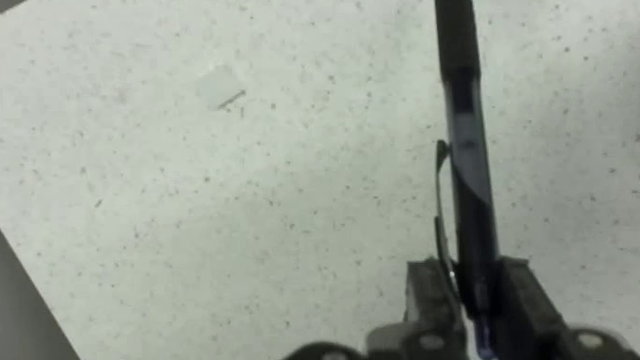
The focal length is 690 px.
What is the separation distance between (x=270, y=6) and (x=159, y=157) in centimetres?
8.6

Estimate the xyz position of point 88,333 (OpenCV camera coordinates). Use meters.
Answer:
(-0.118, 0.079, 0.353)

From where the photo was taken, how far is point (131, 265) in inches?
13.30

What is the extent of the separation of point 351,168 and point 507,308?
0.162 m

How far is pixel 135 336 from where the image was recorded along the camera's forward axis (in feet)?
1.148

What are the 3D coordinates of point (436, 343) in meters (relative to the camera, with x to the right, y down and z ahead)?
(0.021, 0.030, 0.124)

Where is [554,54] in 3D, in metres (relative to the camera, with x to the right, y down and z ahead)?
(0.095, -0.051, 0.281)

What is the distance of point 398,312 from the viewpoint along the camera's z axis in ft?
1.064

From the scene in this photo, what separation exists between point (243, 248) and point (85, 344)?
0.342ft

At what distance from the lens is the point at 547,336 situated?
0.422ft

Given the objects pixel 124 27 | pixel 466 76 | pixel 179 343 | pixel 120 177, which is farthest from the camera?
pixel 179 343

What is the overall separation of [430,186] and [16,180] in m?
0.195

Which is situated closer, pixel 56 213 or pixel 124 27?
pixel 124 27

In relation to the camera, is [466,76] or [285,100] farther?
[285,100]

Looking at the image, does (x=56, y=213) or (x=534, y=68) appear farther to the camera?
(x=56, y=213)

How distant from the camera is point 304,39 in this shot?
29.4 centimetres

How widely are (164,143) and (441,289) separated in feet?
0.648

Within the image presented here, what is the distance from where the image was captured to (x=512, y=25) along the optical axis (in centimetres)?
28.0

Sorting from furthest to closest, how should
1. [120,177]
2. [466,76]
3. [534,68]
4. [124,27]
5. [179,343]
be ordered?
[179,343] → [120,177] → [124,27] → [534,68] → [466,76]

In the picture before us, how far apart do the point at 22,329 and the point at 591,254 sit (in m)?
0.336

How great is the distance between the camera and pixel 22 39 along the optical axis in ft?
1.026

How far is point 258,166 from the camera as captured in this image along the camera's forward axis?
313 millimetres

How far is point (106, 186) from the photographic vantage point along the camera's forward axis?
0.327m
